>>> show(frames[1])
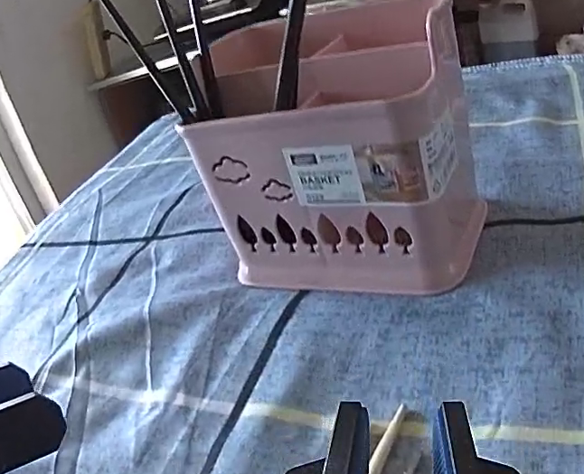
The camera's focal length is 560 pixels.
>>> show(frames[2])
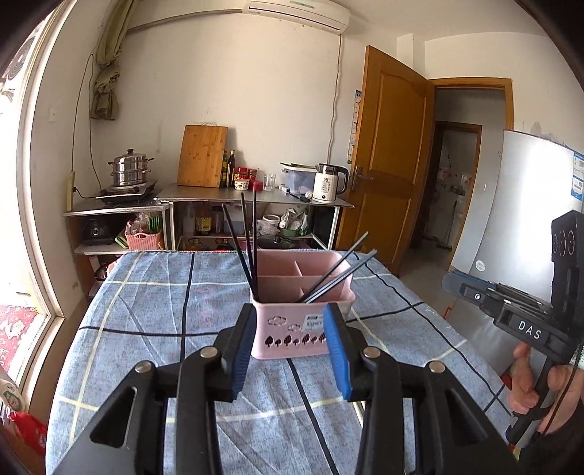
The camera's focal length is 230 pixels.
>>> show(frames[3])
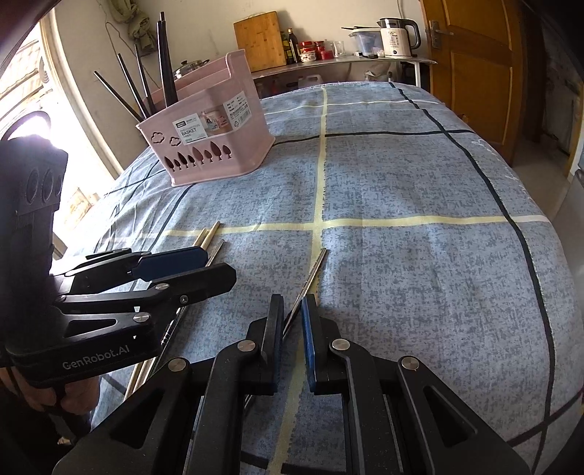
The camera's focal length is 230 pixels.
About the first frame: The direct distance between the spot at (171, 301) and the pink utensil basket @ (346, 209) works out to 0.131 m.
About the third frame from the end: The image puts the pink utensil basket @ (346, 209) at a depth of 0.283 m.
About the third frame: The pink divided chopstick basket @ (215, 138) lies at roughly 0.215 m from the camera.
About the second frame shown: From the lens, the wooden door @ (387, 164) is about 1.459 m away.
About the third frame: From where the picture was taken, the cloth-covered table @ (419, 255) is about 0.124 m away.
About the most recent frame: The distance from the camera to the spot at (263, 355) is 0.076 m.
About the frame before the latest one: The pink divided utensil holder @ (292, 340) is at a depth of 0.313 m.
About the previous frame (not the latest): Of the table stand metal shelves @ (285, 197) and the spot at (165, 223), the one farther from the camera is the table stand metal shelves @ (285, 197).
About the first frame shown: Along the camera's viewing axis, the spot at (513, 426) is 0.196 m out.
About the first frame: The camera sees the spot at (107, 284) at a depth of 0.402 m.
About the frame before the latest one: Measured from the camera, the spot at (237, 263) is 0.564 m away.
